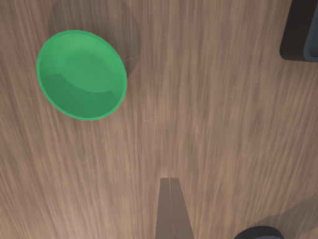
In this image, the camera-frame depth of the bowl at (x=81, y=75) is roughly 7.2 in.
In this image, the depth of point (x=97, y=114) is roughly 7.5 in.
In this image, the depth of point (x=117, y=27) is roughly 6.8 in.
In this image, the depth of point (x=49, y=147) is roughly 8.7 in.
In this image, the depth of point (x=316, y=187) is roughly 10.1 in.
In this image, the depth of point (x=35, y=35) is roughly 6.8 in.
